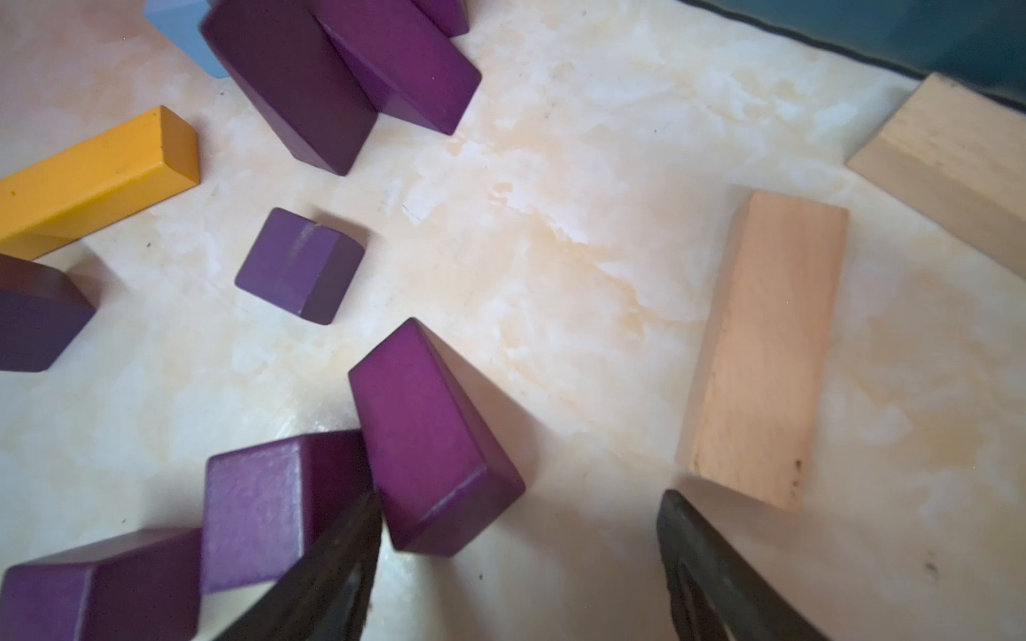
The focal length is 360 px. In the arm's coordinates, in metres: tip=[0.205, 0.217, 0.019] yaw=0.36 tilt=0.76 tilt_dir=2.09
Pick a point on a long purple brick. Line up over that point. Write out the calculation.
Long purple brick: at (428, 438)
Going straight down, the gripper lands at: (522, 505)
Gap right in the picture ≈ -0.022 m
Gap up in the picture ≈ 0.017 m
Picture right, in the arm's axes = (cos(yaw), sin(yaw)) = (cos(0.36), sin(0.36)) = (0.936, 0.352)
Picture up, in the arm's axes = (-sin(yaw), cos(yaw)) = (-0.352, 0.936)
Move = gap right × picture right + gap up × picture up = -0.022 × (0.936, 0.352) + 0.017 × (-0.352, 0.936) = (-0.027, 0.008) m
Target = tip + move = (0.205, 0.217) + (-0.027, 0.008) = (0.178, 0.225) m
Distance to move = √((-0.027)² + 0.008²) = 0.028 m
Lined up before moving (within 0.02 m)? 0.028 ≥ 0.02, so no
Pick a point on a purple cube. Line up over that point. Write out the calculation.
Purple cube: at (261, 504)
Going straight down, the gripper lands at: (522, 505)
Gap right in the picture ≈ -0.061 m
Gap up in the picture ≈ 0.003 m
Picture right, in the arm's axes = (cos(yaw), sin(yaw)) = (cos(0.36), sin(0.36)) = (0.936, 0.352)
Picture up, in the arm's axes = (-sin(yaw), cos(yaw)) = (-0.352, 0.936)
Move = gap right × picture right + gap up × picture up = -0.061 × (0.936, 0.352) + 0.003 × (-0.352, 0.936) = (-0.058, -0.019) m
Target = tip + move = (0.205, 0.217) + (-0.058, -0.019) = (0.147, 0.198) m
Distance to move = √((-0.058)² + (-0.019)²) = 0.061 m
Lined up before moving (within 0.02 m)? 0.061 ≥ 0.02, so no
